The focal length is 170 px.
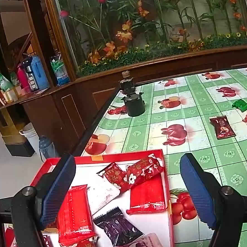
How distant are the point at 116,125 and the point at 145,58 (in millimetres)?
1048

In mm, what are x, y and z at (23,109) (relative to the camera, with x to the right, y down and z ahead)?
(-1305, -160, 1963)

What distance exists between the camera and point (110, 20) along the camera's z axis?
1.268 metres

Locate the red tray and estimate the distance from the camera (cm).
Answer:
(130, 154), 34.2 cm

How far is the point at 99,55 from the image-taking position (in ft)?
4.694

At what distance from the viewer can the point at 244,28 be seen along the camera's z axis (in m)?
1.082

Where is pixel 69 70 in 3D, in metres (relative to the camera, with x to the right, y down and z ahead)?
(-0.504, -0.475, 1.481)

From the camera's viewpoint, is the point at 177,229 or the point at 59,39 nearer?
the point at 177,229

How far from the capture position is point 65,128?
1.594 metres

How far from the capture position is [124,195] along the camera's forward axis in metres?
0.273

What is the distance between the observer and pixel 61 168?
0.094 m

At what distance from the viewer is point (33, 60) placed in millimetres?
1476

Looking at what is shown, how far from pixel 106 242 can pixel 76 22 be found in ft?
5.219

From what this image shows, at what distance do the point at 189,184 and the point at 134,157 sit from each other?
0.249m

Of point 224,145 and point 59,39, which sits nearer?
point 224,145

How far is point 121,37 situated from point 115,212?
135.9cm

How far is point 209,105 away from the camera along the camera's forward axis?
467 mm

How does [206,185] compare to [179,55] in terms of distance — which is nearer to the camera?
[206,185]

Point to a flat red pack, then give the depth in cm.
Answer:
[75, 215], 23.6 cm
